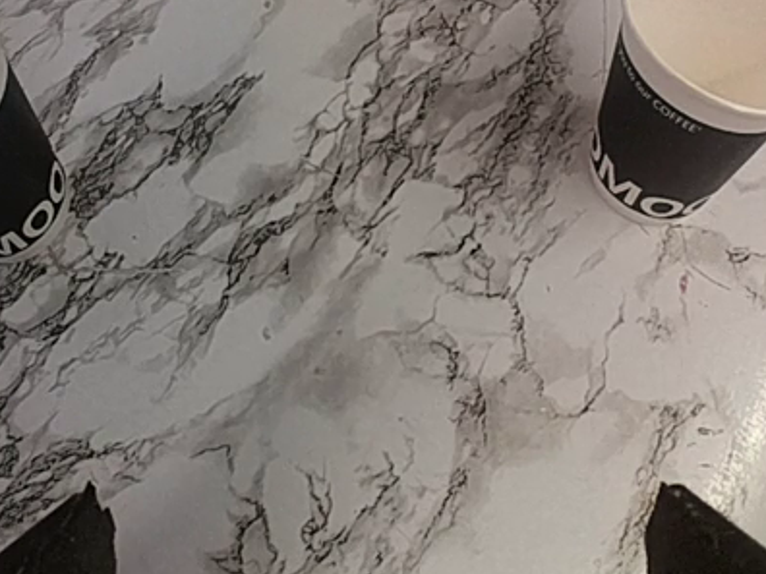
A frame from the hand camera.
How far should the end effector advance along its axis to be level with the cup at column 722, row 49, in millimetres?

About 196 millimetres along the axis.

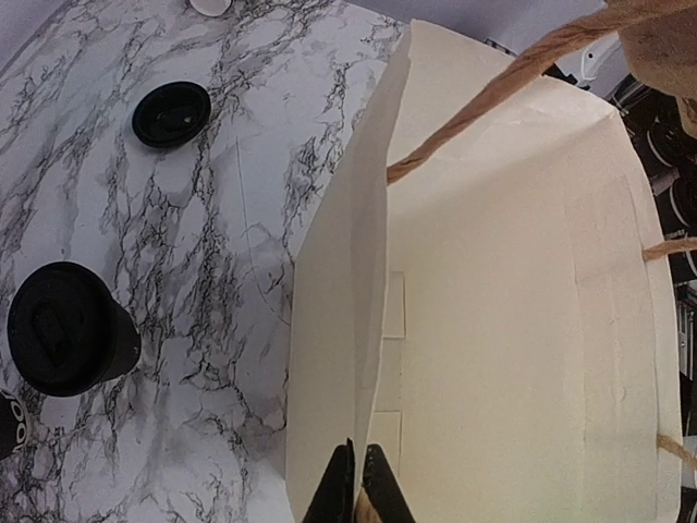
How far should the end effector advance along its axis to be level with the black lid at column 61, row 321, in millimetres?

About 83 millimetres along the axis.

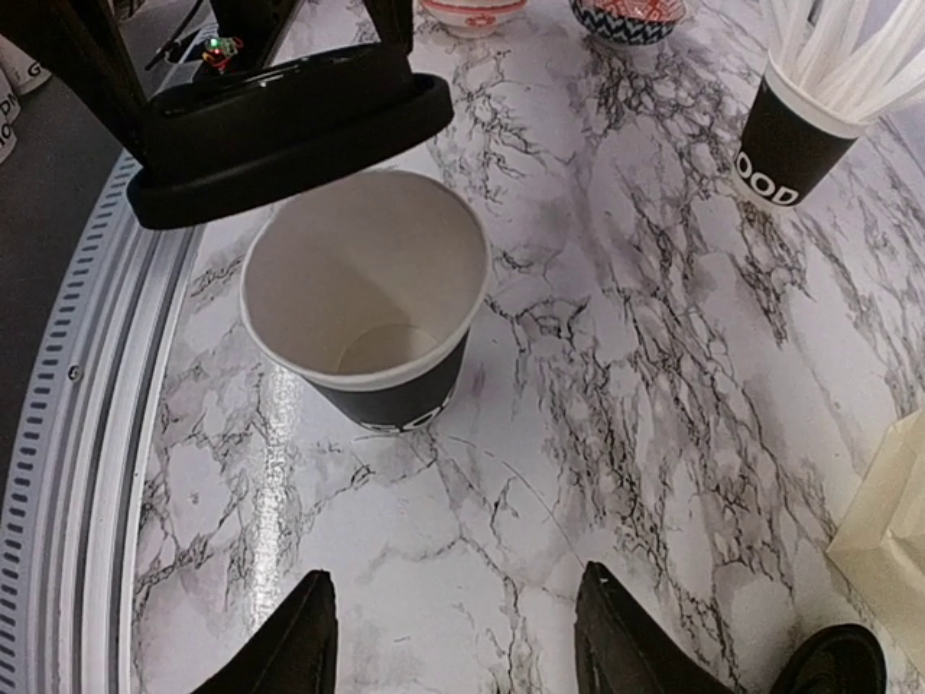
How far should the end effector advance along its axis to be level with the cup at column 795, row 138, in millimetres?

About 222 millimetres along the axis.

